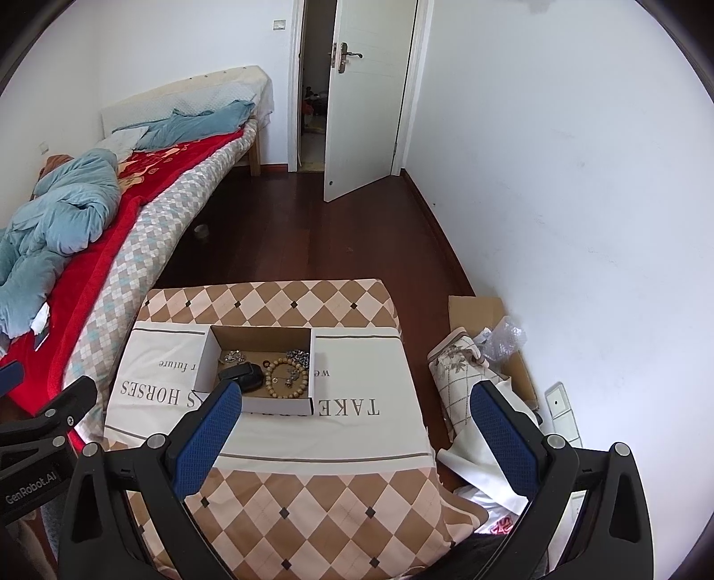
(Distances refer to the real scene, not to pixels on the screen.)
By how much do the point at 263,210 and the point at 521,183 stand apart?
144.1cm

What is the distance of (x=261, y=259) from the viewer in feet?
4.28

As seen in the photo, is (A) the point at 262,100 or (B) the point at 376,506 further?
(A) the point at 262,100

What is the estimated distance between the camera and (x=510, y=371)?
32.00 inches

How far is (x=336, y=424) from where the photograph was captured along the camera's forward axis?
1.296 feet

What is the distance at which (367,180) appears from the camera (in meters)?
1.94

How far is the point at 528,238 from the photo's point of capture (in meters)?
0.78

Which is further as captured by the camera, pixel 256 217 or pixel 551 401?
pixel 256 217

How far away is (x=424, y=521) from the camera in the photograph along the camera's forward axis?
0.970 feet

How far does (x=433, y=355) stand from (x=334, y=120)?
1.34m

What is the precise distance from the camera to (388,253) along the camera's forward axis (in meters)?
1.42

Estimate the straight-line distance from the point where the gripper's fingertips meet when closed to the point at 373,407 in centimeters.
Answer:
32.0

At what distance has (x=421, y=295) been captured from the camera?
124.5 cm

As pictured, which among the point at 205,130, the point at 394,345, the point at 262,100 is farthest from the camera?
the point at 262,100

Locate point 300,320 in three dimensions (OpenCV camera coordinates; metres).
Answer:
(-0.105, 0.031, 0.521)

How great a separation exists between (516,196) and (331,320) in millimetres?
801

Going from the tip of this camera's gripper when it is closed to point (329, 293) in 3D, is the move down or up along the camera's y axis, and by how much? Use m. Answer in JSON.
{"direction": "up", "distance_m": 0.058}

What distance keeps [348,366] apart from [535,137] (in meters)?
0.92

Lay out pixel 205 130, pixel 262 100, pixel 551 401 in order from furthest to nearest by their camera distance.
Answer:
pixel 262 100 > pixel 205 130 > pixel 551 401

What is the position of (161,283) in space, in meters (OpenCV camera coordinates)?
(-0.970, -0.104, 1.134)

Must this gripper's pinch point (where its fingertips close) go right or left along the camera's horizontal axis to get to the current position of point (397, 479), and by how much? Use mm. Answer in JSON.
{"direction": "right", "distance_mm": 62}

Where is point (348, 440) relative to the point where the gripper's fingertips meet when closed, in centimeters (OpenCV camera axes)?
(-1.1, 17.0, 25.1)

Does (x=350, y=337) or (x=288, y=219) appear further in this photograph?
(x=288, y=219)

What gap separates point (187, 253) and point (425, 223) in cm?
143.7

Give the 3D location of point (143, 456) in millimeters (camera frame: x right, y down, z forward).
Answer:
(-64, 46, 54)

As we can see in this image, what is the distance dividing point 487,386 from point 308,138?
3.37m

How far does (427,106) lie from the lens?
148.5 centimetres
